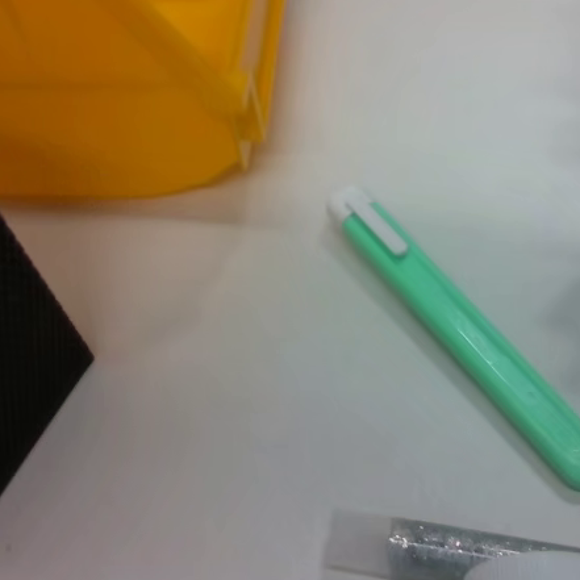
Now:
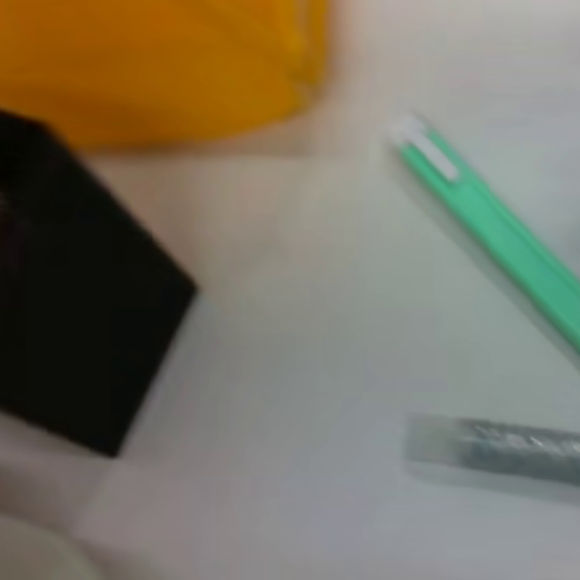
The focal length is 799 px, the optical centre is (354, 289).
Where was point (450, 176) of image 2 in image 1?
[395, 249]
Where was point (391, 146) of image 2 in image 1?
[332, 217]
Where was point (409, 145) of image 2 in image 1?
[352, 214]
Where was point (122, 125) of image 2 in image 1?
[33, 171]
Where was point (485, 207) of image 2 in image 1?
[432, 281]
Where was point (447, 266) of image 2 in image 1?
[386, 346]
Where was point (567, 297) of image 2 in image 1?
[521, 382]
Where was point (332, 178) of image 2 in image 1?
[263, 247]
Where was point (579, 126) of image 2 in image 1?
[532, 214]
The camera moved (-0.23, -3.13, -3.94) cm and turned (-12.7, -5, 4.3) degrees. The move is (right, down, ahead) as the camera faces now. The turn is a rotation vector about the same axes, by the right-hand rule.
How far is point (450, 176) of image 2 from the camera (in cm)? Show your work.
Same point in image 1: (395, 249)
Lens distortion: small
With the camera's turn undone = (395, 249) rotated by (12.7, 5, -4.3) degrees = (458, 59)
Parallax in y = 59 - 176 = -117 px
Pixels from centre = 59 - 289 = -230 px
Depth = (focal length * move down - pixels from centre * move ahead) / parallax = (799 * (-3.13) - (-230) * (-3.94)) / (-117) = (-2500.87 - 906.2) / (-117) = -3407.07 / (-117) = 29.1 cm
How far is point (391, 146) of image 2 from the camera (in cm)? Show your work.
Same point in image 1: (332, 217)
Lens distortion: small
With the camera's turn undone = (332, 217) rotated by (12.7, 5, -4.3) degrees = (390, 31)
Parallax in y = 31 - 146 = -115 px
Pixels from centre = 31 - 289 = -258 px
Depth = (focal length * move down - pixels from centre * move ahead) / parallax = (799 * (-3.13) - (-258) * (-3.94)) / (-115) = (-2500.87 - 1016.52) / (-115) = -3517.39 / (-115) = 30.6 cm
